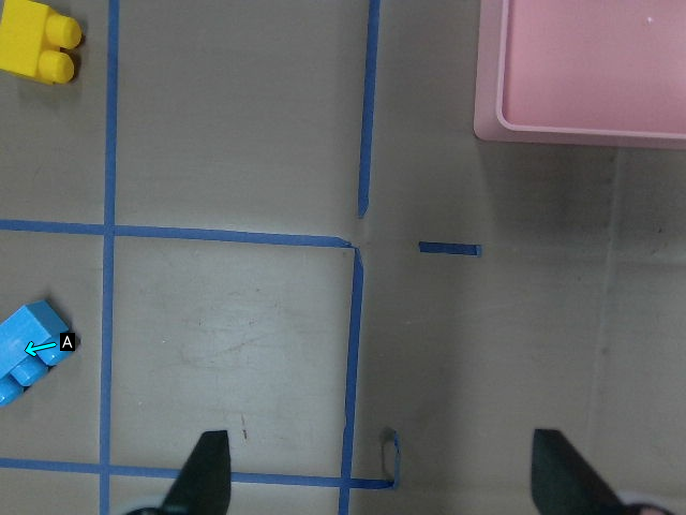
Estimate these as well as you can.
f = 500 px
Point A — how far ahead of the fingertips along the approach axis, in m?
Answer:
0.284 m
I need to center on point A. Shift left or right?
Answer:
left
